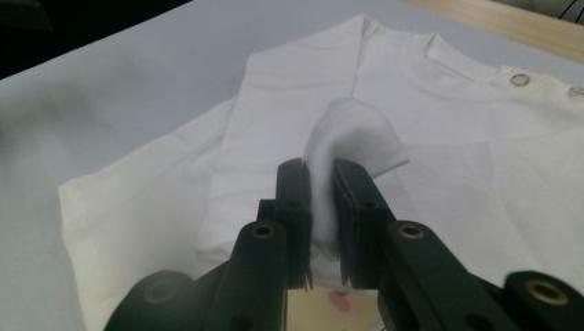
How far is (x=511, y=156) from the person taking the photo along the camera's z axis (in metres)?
0.206

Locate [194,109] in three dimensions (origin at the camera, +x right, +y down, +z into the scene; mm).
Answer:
(-95, -54, 293)

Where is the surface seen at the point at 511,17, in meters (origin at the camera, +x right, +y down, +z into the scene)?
(0.259, -0.174, 0.349)

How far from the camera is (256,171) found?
0.231 m

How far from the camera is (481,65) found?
267 mm

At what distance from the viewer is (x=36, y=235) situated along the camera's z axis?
0.739ft

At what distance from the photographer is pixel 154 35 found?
40.4 centimetres

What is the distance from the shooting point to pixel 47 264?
0.209 meters

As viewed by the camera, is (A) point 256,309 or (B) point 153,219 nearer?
(A) point 256,309

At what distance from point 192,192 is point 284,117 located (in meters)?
0.099

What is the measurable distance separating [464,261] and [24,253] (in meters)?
0.298

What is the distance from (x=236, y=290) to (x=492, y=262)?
0.567 feet

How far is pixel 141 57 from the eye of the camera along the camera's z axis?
37.3 cm

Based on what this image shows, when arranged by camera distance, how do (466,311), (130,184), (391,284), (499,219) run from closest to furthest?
(466,311) → (391,284) → (499,219) → (130,184)

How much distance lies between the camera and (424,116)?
0.791 ft

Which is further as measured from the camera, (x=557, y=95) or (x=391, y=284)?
(x=557, y=95)

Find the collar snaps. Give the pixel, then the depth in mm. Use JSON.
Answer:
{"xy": [519, 79], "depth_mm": 244}

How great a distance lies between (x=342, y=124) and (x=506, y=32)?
0.354 metres
